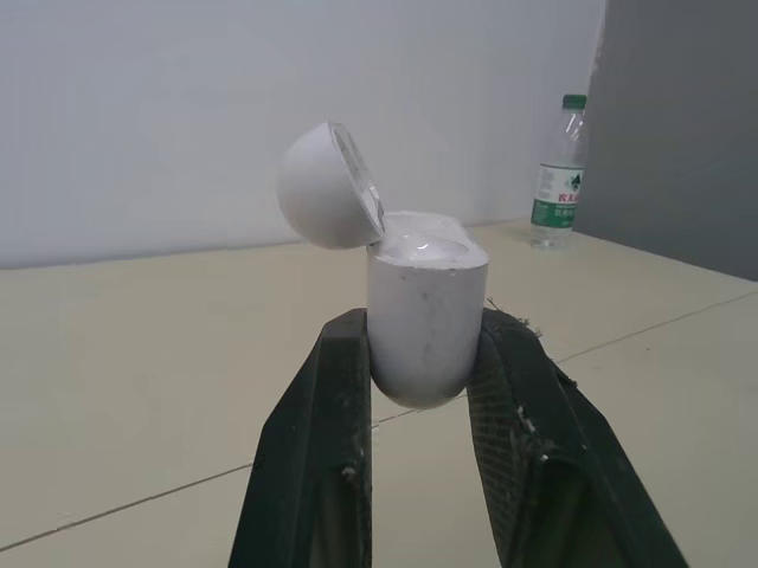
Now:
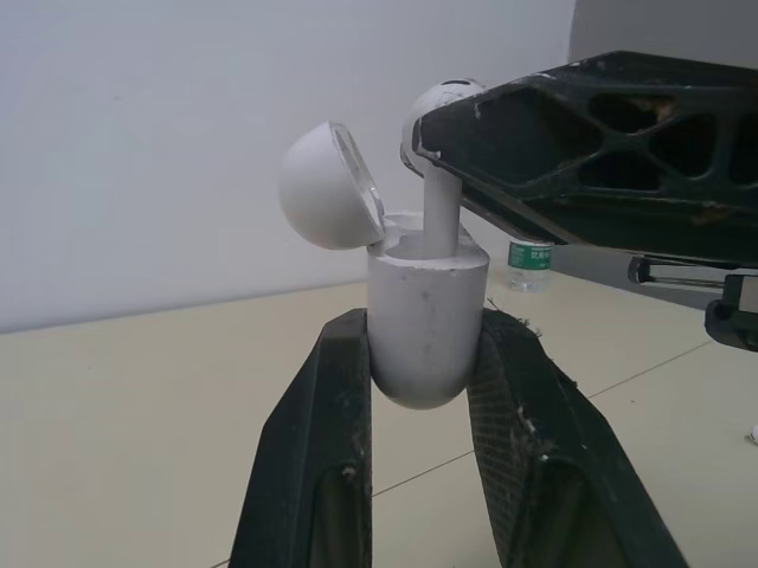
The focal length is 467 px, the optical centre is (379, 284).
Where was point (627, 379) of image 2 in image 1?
[643, 330]
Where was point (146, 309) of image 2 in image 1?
[181, 252]
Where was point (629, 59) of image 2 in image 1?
moved
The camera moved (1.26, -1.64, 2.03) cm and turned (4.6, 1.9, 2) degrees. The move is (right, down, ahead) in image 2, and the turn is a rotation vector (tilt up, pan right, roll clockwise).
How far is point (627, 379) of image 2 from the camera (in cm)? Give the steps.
Same point in image 1: (643, 330)
Lens distortion: small
With the camera's turn undone = (643, 330) rotated by (-4.6, -1.9, -2) degrees = (628, 358)
Disparity in y = 358 - 379 = -21 px
Pixels from centre = 358 - 284 = 74 px
Depth = (focal length × move down - pixels from centre × move ahead) / disparity = (467 × (-1.64) - 74 × 2.03) / (-21) = (-765.88 - 150.22) / (-21) = -916.1 / (-21) = 43.6 cm
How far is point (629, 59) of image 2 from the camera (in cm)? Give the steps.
Same point in image 1: it moved, so can't triangulate
Depth by eye ≈ 6.6 cm
